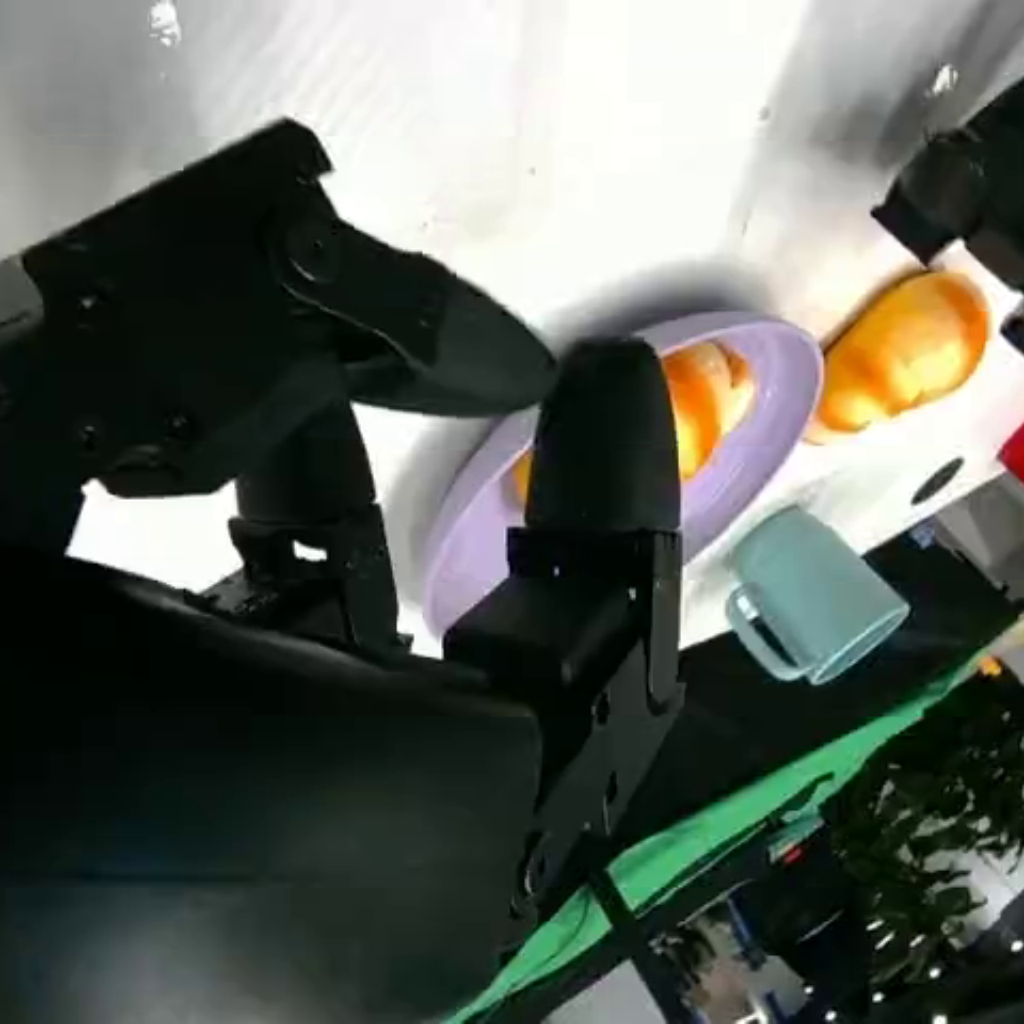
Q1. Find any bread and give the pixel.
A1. (698,406)

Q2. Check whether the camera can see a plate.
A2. Yes

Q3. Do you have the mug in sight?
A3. Yes

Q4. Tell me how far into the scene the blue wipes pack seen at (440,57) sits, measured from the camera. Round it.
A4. Not in the image

